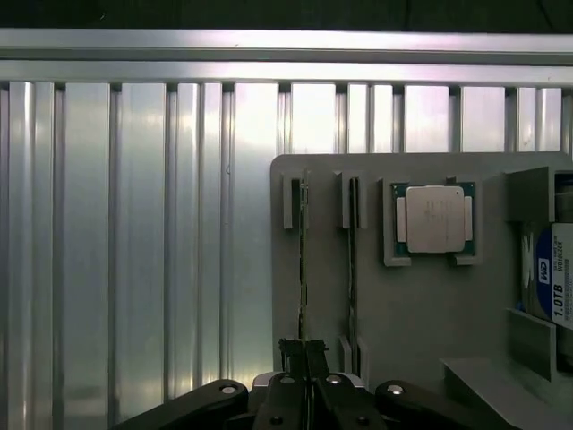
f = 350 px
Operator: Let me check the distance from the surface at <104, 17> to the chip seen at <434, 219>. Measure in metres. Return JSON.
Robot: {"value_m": 1.283}
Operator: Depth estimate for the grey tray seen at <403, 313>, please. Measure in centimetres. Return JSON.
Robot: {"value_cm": 23.9}
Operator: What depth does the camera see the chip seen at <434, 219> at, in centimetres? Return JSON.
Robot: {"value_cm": 22.6}
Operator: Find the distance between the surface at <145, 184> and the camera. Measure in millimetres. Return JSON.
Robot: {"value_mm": 246}
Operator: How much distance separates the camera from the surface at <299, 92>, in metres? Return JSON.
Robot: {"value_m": 0.247}
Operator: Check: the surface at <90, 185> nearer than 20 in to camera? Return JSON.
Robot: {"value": true}
